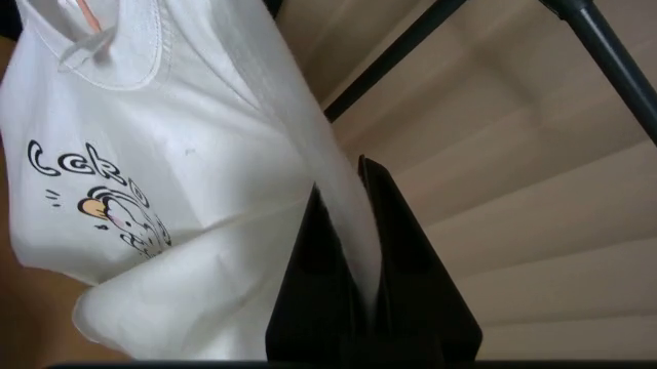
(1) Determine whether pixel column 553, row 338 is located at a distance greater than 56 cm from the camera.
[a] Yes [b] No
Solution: [a] Yes
